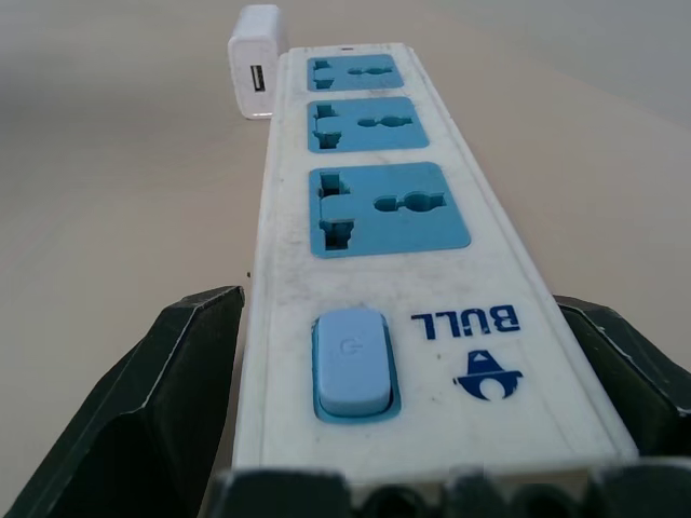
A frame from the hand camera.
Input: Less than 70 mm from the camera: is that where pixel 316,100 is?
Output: no
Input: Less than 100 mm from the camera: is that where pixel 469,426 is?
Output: yes
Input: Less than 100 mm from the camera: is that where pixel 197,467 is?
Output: yes
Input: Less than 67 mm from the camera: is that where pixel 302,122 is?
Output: no
